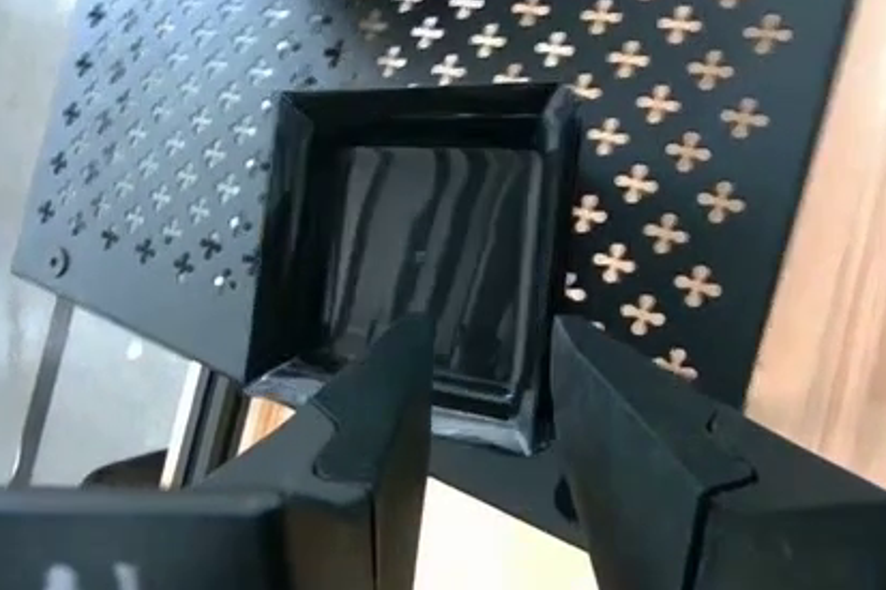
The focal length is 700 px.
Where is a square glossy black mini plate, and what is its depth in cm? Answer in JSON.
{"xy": [421, 172], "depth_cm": 14.1}
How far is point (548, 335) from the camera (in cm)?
12.2
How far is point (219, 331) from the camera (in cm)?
18.1
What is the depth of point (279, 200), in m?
0.145
